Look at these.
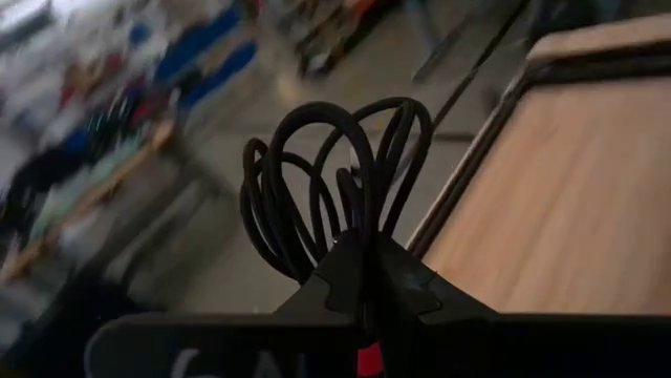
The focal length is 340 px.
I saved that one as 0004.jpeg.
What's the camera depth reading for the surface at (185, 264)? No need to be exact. 2.6 m
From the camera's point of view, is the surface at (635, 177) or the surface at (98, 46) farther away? The surface at (98, 46)
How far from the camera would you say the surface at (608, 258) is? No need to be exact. 0.4 m
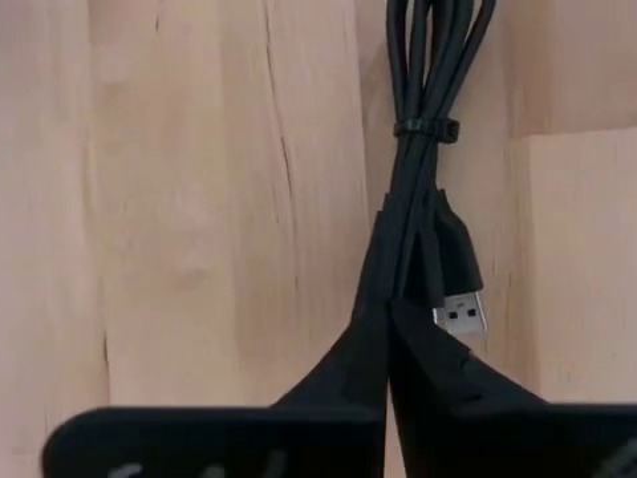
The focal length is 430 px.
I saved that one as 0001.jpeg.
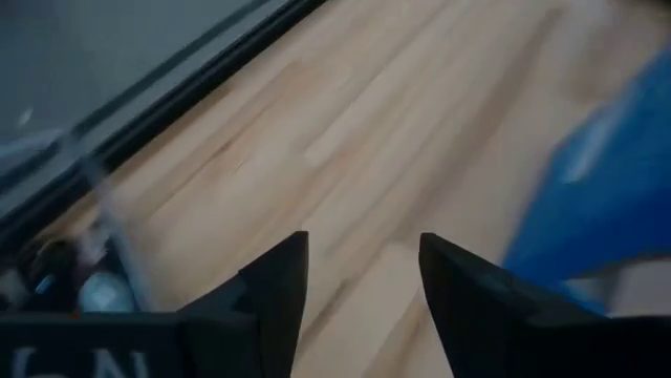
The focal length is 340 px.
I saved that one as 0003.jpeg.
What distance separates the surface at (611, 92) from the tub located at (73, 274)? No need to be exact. 0.6 m
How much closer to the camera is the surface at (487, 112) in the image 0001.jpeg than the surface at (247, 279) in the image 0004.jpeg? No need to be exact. 2.0 m
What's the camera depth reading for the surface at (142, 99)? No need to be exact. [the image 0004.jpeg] 3.2 m
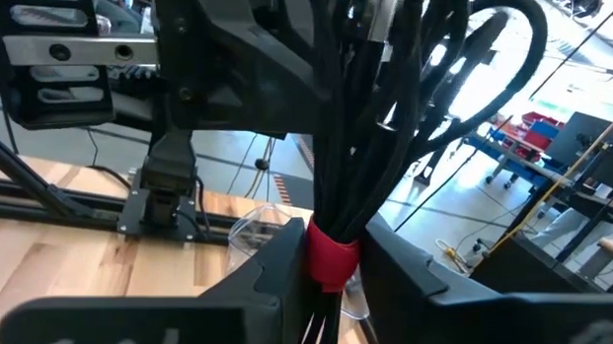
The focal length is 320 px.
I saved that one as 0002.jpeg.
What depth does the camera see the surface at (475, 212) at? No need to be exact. 4.1 m
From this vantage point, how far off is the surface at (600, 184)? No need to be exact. 2.3 m
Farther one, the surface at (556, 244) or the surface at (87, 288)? The surface at (556, 244)
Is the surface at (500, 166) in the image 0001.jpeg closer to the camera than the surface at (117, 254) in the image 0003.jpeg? Yes
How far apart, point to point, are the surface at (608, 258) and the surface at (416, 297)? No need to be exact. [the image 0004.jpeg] 0.4 m
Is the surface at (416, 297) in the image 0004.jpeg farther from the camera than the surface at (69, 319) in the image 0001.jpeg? No
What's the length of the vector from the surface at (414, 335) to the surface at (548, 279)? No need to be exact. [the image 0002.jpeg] 2.5 m
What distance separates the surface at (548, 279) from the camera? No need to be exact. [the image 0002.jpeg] 2.0 m
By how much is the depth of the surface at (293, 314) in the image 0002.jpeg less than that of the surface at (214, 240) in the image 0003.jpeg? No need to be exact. 0.2 m
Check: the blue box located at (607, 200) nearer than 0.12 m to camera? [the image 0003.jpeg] No
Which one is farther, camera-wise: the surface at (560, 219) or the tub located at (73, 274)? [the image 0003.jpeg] The tub located at (73, 274)
